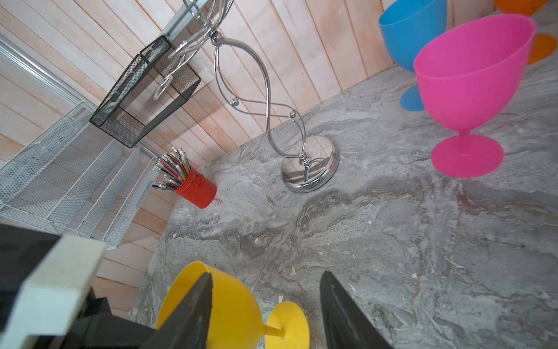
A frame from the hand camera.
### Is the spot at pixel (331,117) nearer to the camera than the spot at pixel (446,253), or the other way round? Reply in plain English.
The spot at pixel (446,253), I think.

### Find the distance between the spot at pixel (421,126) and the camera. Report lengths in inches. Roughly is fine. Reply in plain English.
14 in from the camera.

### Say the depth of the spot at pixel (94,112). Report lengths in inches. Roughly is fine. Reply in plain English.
Close to 23 in.

